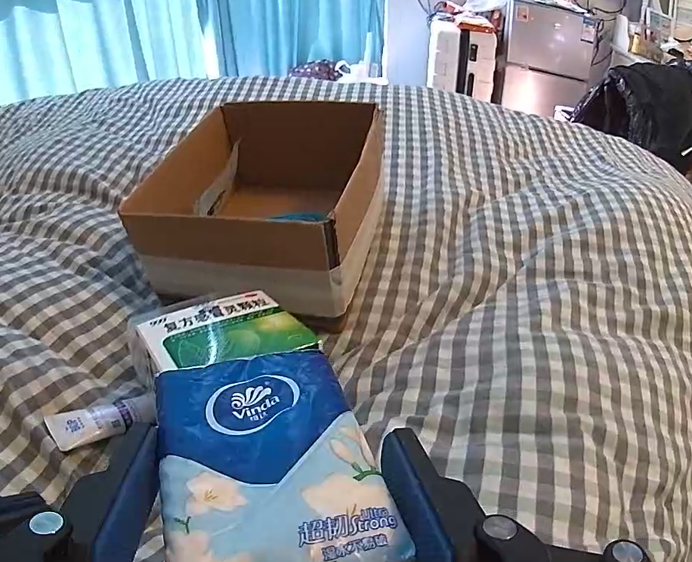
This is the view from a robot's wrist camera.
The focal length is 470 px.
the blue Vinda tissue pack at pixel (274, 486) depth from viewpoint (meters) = 0.094
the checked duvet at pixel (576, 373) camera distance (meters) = 0.267
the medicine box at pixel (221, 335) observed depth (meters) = 0.261
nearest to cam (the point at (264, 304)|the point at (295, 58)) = point at (264, 304)
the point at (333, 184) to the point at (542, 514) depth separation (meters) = 0.354
